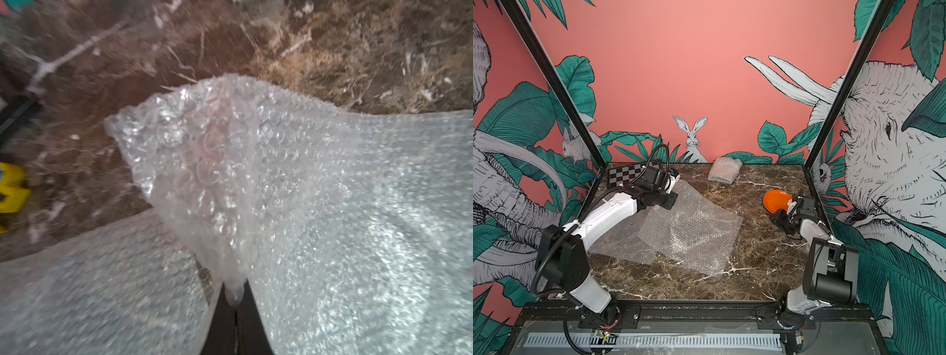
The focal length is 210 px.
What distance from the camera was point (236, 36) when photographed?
240 mm

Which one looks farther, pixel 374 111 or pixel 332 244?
pixel 374 111

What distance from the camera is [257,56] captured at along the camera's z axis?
9.33 inches

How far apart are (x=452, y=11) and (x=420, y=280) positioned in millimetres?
298

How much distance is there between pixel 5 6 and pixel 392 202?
489mm

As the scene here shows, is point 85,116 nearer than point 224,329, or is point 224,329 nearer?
point 224,329

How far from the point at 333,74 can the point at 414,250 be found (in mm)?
185

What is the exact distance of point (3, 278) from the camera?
0.674 feet

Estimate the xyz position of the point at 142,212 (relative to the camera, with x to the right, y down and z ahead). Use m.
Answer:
(-0.097, 0.033, 0.214)

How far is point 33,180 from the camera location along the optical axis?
21.9 cm

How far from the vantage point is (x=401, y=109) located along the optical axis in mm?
229

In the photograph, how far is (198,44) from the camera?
239mm

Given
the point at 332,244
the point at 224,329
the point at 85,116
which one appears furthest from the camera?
the point at 85,116

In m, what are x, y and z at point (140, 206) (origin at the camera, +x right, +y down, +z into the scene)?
(-0.100, 0.028, 0.215)

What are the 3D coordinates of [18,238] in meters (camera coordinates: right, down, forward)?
(-0.221, 0.058, 0.211)

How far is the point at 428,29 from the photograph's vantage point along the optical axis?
243mm

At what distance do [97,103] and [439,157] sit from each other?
1.210 feet

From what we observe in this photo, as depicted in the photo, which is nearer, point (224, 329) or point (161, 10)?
point (224, 329)

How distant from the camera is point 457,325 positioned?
17.9 cm

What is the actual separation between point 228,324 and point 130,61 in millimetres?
268

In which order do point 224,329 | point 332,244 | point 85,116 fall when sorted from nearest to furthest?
point 224,329 → point 332,244 → point 85,116

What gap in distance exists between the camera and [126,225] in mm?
212

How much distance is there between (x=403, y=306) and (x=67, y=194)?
0.333m
